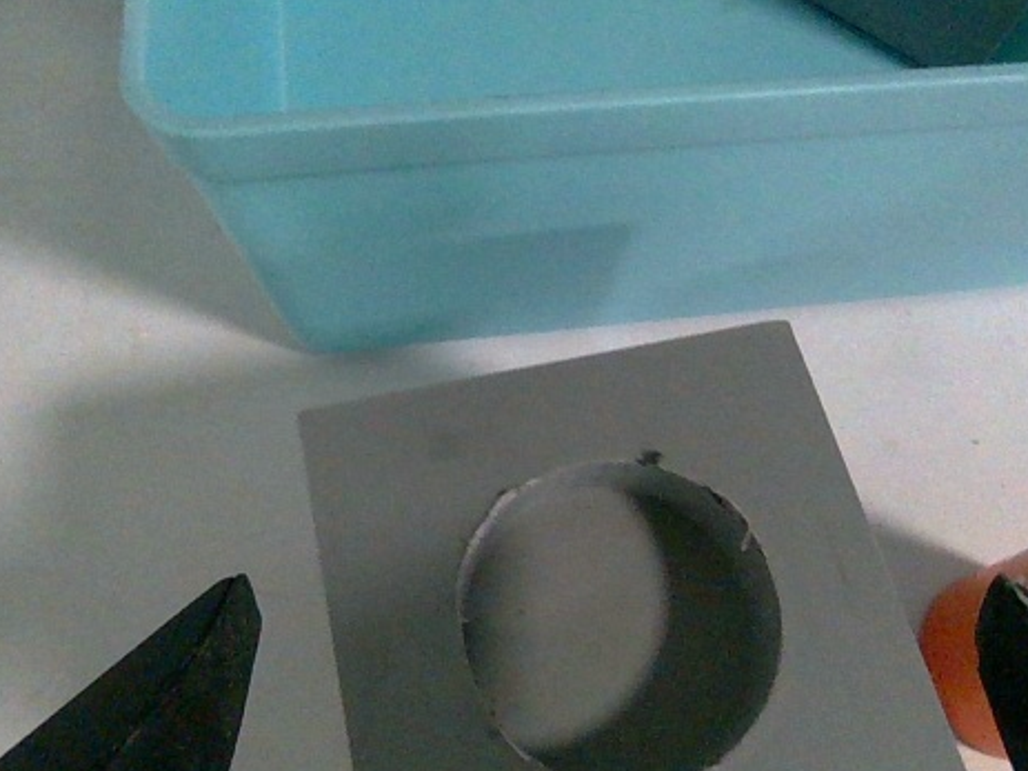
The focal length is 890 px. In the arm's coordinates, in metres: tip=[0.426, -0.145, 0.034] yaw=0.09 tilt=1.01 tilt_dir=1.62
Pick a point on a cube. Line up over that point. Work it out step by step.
Cube: at (622, 621)
Going straight down, the gripper lands at: (552, 661)
Gap right in the image: about 0.012 m
Gap up in the image: about 0.007 m
Image right, in the arm's axes = (cos(yaw), sin(yaw)) = (cos(0.09), sin(0.09)) = (0.996, 0.090)
Image up, in the arm's axes = (-sin(yaw), cos(yaw)) = (-0.090, 0.996)
Move = gap right * image right + gap up * image up = 0.012 * (0.996, 0.090) + 0.007 * (-0.090, 0.996) = (0.011, 0.008) m
New position = tip + move = (0.426, -0.145) + (0.011, 0.008) = (0.437, -0.137) m
Distance to move = sqrt(0.011^2 + 0.008^2) = 0.014 m
Lined up to begin with (within 0.02 m)? 0.014 < 0.02, so yes
